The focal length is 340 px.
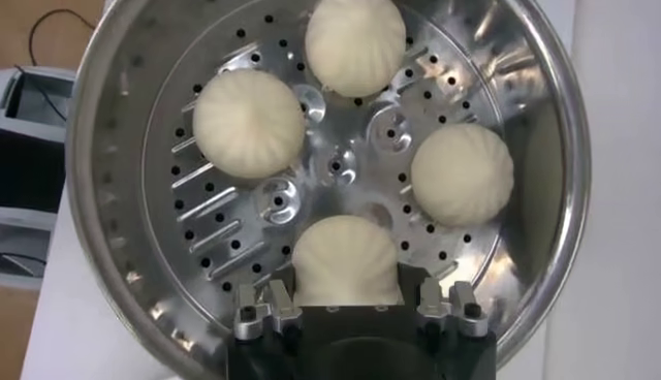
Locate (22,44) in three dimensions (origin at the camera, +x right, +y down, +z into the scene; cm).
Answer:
(-100.5, -49.0, 109.3)

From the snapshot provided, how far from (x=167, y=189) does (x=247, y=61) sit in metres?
0.113

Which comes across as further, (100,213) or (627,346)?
(627,346)

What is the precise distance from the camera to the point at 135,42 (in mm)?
203

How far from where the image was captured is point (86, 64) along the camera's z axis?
179mm

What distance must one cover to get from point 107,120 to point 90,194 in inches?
1.93

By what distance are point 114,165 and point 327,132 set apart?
14.3cm

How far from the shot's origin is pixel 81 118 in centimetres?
17.9

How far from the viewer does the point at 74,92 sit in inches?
7.01

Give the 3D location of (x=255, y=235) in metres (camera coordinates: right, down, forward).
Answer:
(-0.057, 0.029, 0.251)

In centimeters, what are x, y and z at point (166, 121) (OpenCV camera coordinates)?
(-12.2, -5.5, 24.9)

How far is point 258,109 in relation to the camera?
0.209 m

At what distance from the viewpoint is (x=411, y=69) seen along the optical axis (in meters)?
0.262

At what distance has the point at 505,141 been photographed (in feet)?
0.820

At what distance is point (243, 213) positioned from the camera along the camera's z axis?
25.1 centimetres

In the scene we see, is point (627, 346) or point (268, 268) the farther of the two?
point (627, 346)

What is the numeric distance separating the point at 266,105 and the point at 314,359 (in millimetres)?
148

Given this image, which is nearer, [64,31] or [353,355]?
[353,355]

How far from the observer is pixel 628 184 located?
1.331 feet

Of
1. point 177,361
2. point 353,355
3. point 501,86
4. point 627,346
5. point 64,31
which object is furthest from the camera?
point 64,31

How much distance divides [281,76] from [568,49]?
41.4 centimetres

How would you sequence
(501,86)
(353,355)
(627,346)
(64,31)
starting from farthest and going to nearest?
(64,31)
(627,346)
(501,86)
(353,355)

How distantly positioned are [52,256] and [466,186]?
1.401 feet
